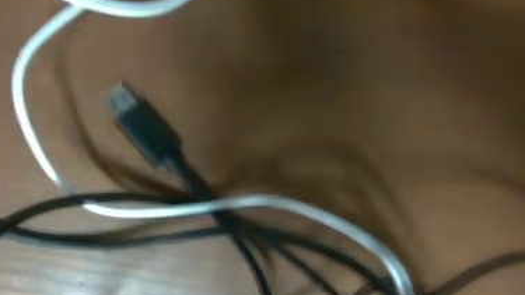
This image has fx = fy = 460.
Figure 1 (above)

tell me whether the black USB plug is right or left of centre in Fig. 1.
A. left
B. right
A. left
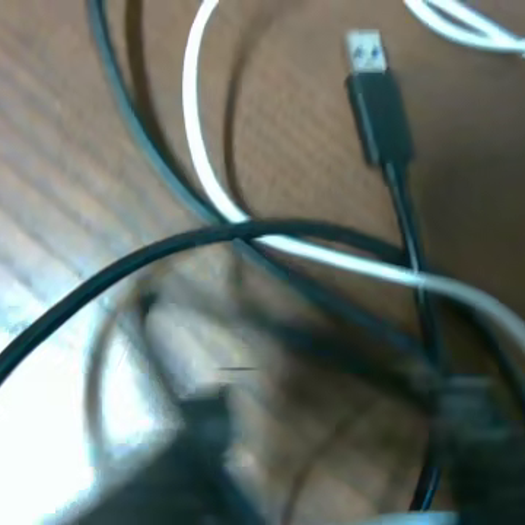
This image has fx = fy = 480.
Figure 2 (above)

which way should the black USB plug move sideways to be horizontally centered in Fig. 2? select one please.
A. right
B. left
B. left
